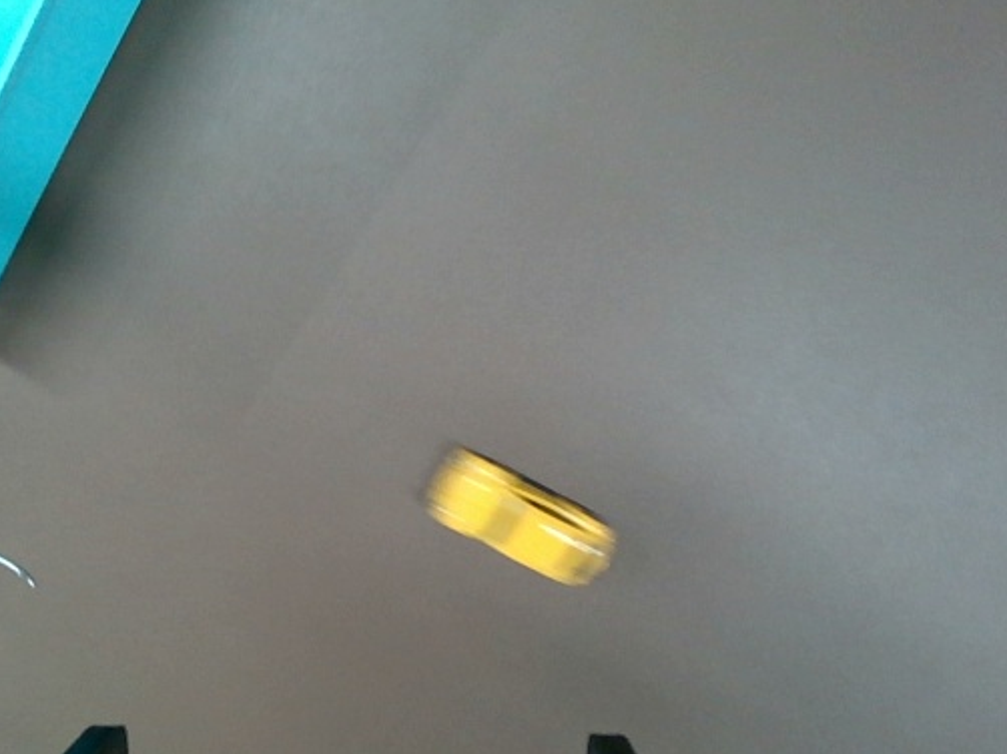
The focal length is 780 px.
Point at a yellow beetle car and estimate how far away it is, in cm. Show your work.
Location: (478, 498)
Opposite edges: (434, 475), (608, 562)
Apparent span = √((608 − 434)² + (562 − 475)²) = 195 px
True span ≈ 12.3 cm
Depth = focal length × true span / apparent span = 780 × 12.3 / 195 = 49.2 cm
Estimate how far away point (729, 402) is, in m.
0.460
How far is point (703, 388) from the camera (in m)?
0.458
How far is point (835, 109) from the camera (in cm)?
41.0
